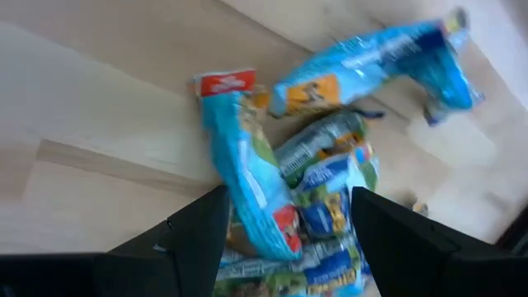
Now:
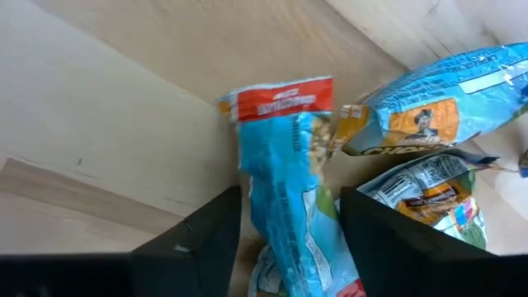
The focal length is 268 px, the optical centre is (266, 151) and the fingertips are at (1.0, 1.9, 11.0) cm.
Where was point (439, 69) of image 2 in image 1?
[326, 54]
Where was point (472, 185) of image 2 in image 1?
[364, 134]
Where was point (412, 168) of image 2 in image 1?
[324, 123]
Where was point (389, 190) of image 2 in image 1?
[308, 140]
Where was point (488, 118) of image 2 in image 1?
[363, 84]
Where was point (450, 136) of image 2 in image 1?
[333, 100]
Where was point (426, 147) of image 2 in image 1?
[321, 108]
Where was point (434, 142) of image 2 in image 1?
[323, 104]
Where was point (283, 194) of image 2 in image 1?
[224, 145]
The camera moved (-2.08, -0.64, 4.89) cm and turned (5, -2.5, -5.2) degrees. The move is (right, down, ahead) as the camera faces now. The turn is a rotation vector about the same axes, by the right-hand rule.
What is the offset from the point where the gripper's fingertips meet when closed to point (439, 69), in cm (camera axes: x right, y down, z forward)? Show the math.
Match in image 1: (326, 54)
Lens distortion: small
Corrected for the turn = (326, 54) rotated by (-5, 2.5, 5.2) degrees = (344, 85)
Parallax in x = 344 - 439 = -95 px
Pixels from centre = 344 - 266 = 78 px
Depth = (focal length × move right - pixels from centre × move ahead) / parallax = (268 × (-2.08) - 78 × 4.89) / (-95) = (-557.44 - 381.42) / (-95) = -938.86 / (-95) = 9.9 cm
Right of the camera = (x - centre x) × depth / focal length = (439 - 266) × 9.9 / 268 = 6.4 cm
Down from the camera = (y - centre y) × depth / focal length = (69 - 151) × 9.9 / 268 = -3.0 cm
Offset = (right, down, depth) - fingertips = (6.4, -3.0, 9.9) - (1.0, 1.9, 11.0) = (5.4, -4.9, -1.1) cm
Between the fingers? no
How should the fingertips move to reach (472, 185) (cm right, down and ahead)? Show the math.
Match in image 1: (364, 134)
Lens distortion: small
Corrected for the turn = (364, 134) rotated by (-5, 2.5, 5.2) degrees = (378, 167)
Parallax in x = 378 - 472 = -94 px
Pixels from centre = 378 - 266 = 112 px
Depth = (focal length × move right - pixels from centre × move ahead) / parallax = (268 × (-2.08) - 112 × 4.89) / (-94) = (-557.44 - 547.68) / (-94) = -1105.12 / (-94) = 11.8 cm
Right of the camera = (x - centre x) × depth / focal length = (472 - 266) × 11.8 / 268 = 9.1 cm
Down from the camera = (y - centre y) × depth / focal length = (185 - 151) × 11.8 / 268 = 1.5 cm
Offset = (right, down, depth) - fingertips = (9.1, 1.5, 11.8) - (1.0, 1.9, 11.0) = (8.1, -0.4, 0.8) cm
Between the fingers? no
